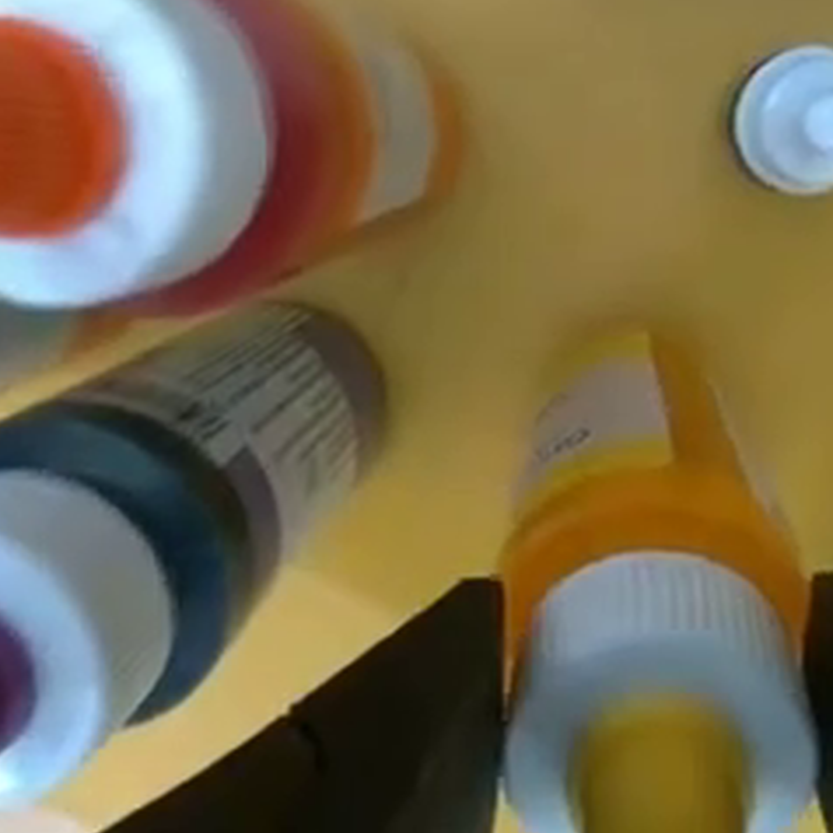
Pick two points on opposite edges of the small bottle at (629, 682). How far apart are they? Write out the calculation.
Actual size ~ 2.3 cm
Opposite edges: (511, 684), (798, 680)
Apparent size = sqrt((798 - 511)**2 + (684 - 680)**2) = 287 px
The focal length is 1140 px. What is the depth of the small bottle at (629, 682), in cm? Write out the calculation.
Depth = focal length * actual size / apparent size = 1140 * 2.3 / 287 = 9.1 cm
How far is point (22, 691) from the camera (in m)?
0.10
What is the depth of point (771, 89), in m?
0.14
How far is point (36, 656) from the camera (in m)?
0.10
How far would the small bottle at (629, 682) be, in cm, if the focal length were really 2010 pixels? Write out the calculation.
Depth = focal length * actual size / apparent size = 2010 * 2.3 / 287 = 16.1 cm
